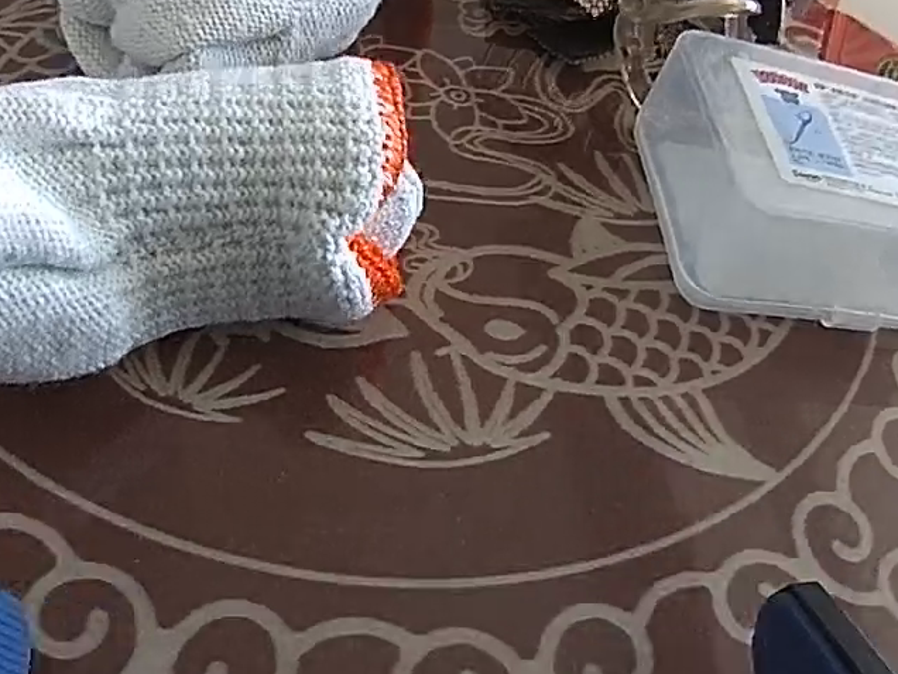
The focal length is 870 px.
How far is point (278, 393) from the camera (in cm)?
16.9
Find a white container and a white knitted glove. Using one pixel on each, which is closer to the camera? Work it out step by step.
White container: pixel (840, 198), depth ≈ 17.2 cm
White knitted glove: pixel (33, 231), depth ≈ 12.6 cm
Compare the depths: 12.6 < 17.2
Closer: white knitted glove
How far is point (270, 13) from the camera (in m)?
0.183
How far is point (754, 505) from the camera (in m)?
0.169
